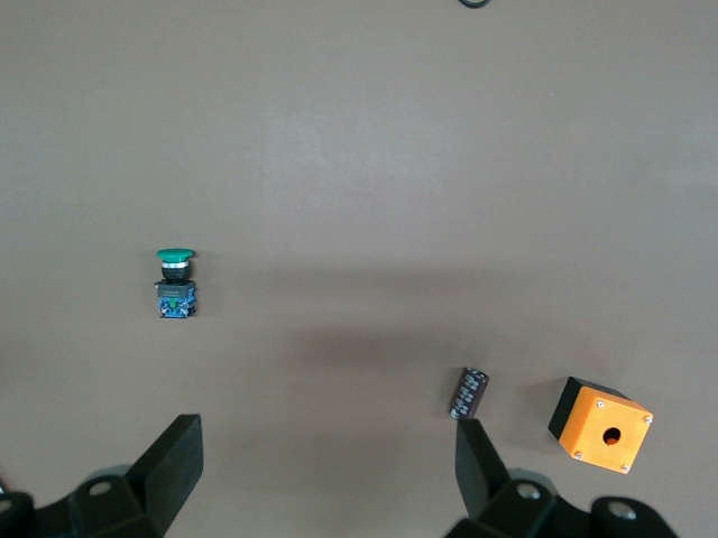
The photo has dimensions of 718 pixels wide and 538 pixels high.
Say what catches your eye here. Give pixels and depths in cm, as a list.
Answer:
- small dark cylinder (469, 393): 51.8 cm
- orange box (601, 424): 48.8 cm

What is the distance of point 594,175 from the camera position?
50.5 centimetres

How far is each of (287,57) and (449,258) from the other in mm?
293

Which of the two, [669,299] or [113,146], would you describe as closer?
[113,146]

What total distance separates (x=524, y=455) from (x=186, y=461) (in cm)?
52.9

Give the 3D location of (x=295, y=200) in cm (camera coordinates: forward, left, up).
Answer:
(50.6, 7.7, 8.2)

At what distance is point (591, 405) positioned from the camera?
0.487m

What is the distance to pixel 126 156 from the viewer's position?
49.7cm

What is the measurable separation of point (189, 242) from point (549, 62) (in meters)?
0.463

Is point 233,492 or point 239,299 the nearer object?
point 239,299

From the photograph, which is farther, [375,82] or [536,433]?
[536,433]

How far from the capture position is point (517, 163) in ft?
1.647

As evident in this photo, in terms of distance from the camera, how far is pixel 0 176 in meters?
0.499

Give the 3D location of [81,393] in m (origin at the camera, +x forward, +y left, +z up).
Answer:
(0.540, 0.352, -0.155)

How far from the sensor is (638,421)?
0.488 m

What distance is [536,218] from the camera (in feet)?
1.679

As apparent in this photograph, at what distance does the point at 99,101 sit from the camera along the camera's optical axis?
0.488m

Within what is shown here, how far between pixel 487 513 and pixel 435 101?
0.467 metres
